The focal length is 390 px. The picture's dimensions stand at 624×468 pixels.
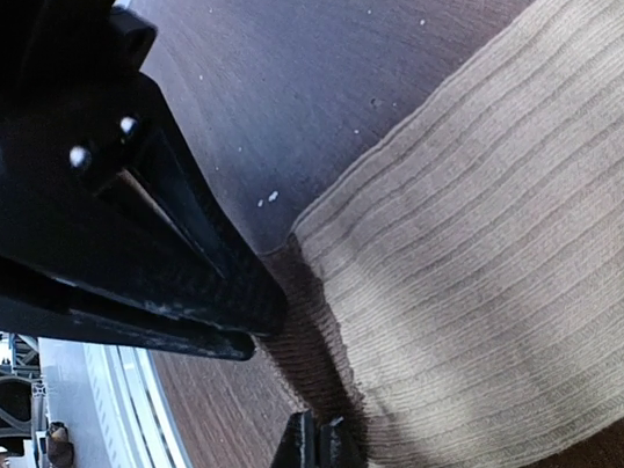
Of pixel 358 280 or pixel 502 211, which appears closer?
pixel 502 211

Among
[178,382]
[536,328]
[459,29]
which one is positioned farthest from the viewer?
[178,382]

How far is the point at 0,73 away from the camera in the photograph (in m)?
0.061

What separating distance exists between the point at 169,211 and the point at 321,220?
4.2 cm

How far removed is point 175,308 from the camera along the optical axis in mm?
83

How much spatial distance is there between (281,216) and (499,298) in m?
0.076

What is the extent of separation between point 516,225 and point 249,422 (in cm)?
10.9

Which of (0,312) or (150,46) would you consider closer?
(0,312)

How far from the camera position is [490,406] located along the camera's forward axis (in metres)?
0.068

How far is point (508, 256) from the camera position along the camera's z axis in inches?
2.80

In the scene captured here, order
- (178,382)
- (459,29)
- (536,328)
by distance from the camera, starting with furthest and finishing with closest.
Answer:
1. (178,382)
2. (459,29)
3. (536,328)

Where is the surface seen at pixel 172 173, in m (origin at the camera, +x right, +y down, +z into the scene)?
(-0.037, -0.016, 0.100)

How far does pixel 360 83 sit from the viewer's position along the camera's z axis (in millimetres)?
109

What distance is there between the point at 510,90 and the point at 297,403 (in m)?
0.097

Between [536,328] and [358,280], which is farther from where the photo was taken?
[358,280]

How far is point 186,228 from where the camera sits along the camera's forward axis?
10.2cm

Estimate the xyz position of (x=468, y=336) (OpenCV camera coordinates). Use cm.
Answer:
(3.2, 2.1, 7.5)

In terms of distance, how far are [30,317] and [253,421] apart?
0.270ft

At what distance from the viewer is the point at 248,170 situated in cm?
14.6

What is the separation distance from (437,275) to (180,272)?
0.182 ft

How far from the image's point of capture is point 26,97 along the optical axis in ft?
0.203

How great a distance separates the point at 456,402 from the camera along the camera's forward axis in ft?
0.241

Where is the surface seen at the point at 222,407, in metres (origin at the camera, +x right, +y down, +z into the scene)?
(-0.035, 0.068, 0.142)
